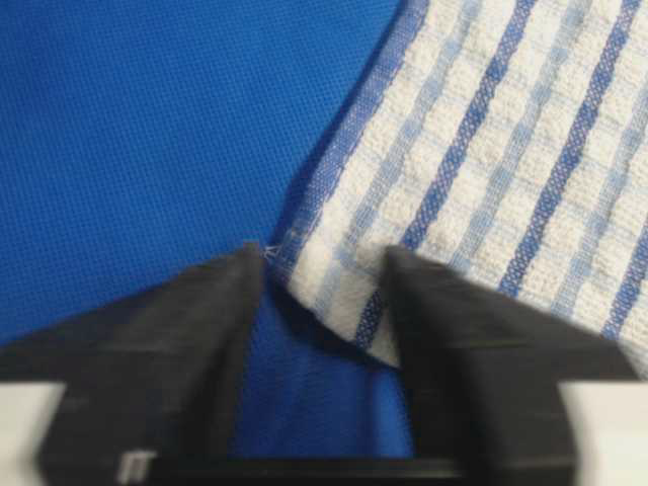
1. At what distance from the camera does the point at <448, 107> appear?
0.142m
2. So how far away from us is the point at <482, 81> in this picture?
0.143m
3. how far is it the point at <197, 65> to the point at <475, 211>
0.069m
